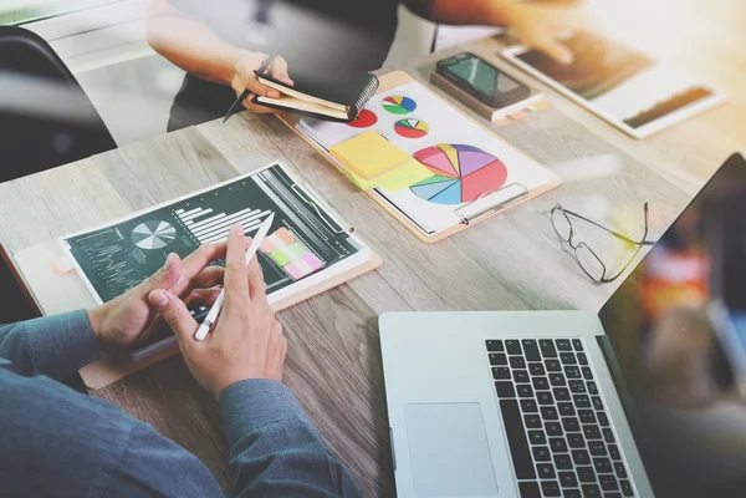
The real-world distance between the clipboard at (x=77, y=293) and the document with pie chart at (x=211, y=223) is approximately 14.1 cm.
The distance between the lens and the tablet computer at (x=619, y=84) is 118.6 cm.
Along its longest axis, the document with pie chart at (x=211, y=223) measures 27.2 cm.
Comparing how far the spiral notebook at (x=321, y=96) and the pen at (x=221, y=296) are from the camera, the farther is the spiral notebook.
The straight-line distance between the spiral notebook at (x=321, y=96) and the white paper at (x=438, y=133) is 13.0 cm.
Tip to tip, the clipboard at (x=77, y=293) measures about 30.2 cm.
